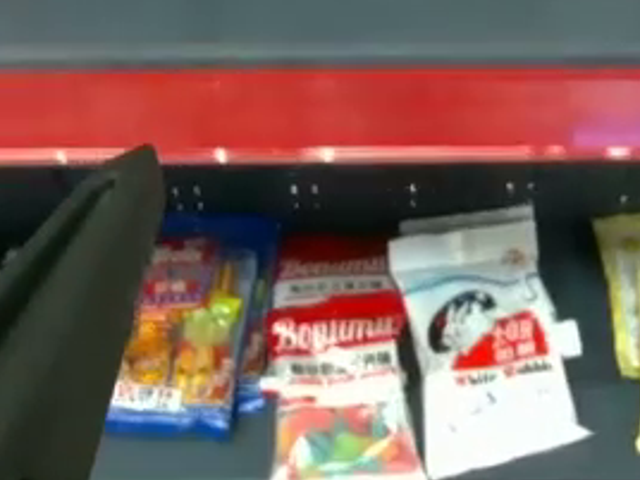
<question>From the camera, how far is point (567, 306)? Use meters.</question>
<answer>0.748 m</answer>
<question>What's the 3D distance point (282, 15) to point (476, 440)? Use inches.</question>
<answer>16.5 in</answer>
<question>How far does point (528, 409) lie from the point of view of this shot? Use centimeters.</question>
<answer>65.7 cm</answer>
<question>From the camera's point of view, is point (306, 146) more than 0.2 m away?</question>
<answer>yes</answer>
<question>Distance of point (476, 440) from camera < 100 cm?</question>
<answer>yes</answer>
